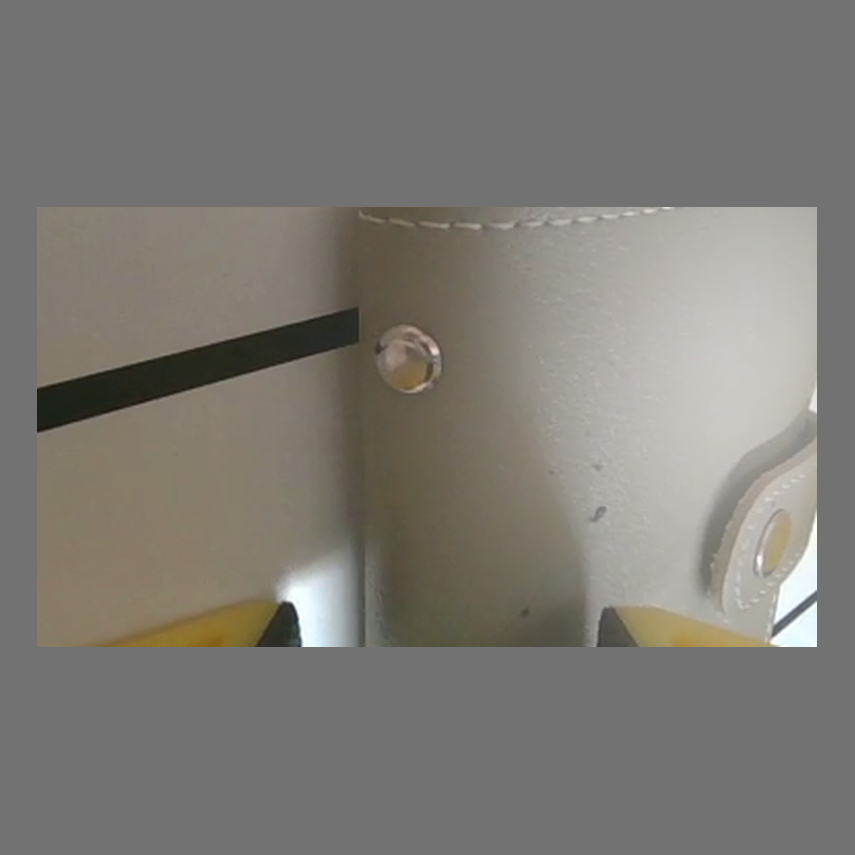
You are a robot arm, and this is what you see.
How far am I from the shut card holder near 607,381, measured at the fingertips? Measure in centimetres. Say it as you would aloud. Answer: four centimetres
